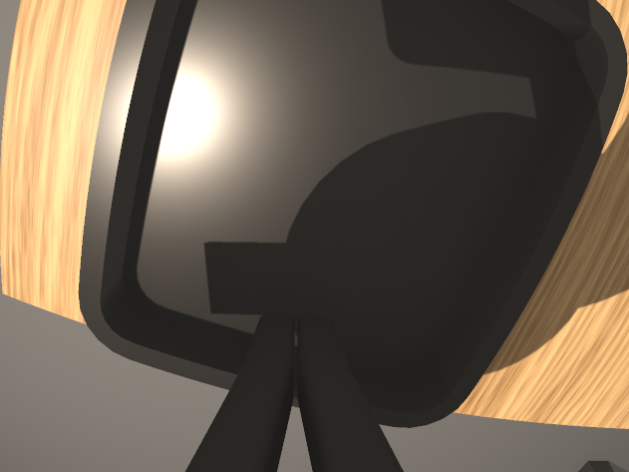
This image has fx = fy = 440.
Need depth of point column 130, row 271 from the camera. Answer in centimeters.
12.3 cm
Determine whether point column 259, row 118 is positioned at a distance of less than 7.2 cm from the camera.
No
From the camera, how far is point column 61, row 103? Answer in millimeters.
106 mm
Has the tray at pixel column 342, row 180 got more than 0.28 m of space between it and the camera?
No
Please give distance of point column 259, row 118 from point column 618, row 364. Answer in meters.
0.171 m
